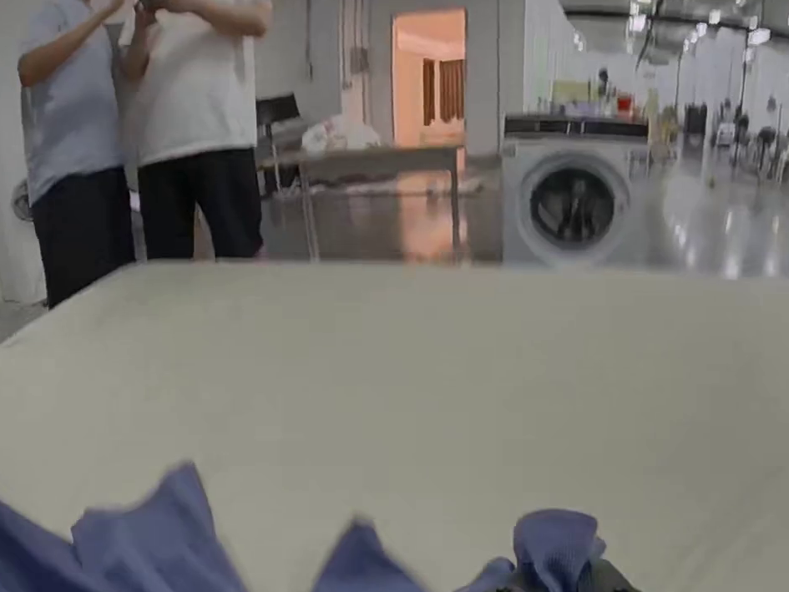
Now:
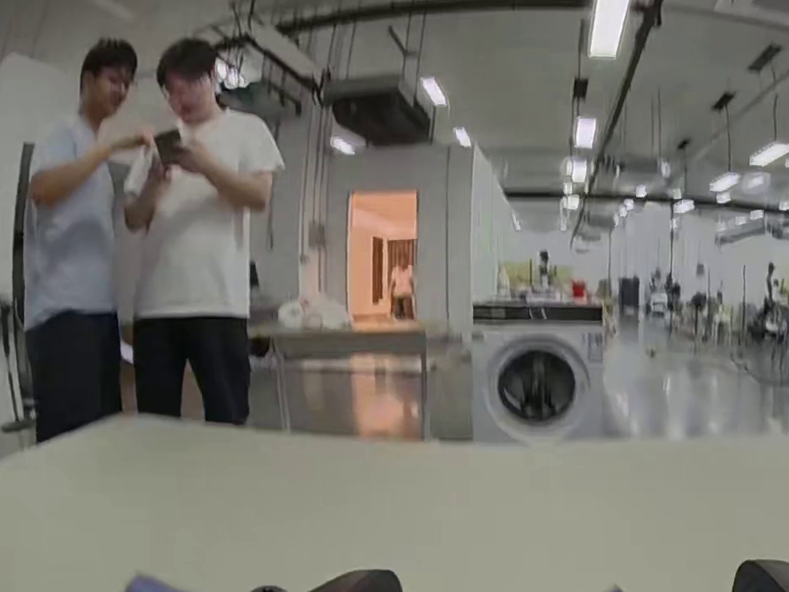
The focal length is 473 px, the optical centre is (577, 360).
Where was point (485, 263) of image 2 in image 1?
[540, 82]
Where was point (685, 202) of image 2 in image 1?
[760, 32]
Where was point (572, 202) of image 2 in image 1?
[638, 23]
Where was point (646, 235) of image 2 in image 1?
[717, 63]
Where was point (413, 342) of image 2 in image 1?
[443, 159]
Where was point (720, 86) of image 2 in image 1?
out of view
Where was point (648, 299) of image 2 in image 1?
[715, 129]
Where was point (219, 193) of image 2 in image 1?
[213, 27]
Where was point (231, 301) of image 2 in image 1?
[234, 133]
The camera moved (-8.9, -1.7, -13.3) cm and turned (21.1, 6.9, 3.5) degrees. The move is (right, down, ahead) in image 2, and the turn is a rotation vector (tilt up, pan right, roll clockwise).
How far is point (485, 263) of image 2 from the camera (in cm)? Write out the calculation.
In image 1: (540, 82)
Lens distortion: too large to triangulate
Estimated depth: about 719.4 cm
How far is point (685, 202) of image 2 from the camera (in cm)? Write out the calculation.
In image 1: (760, 32)
Lens distortion: too large to triangulate
Estimated depth: about 746.2 cm
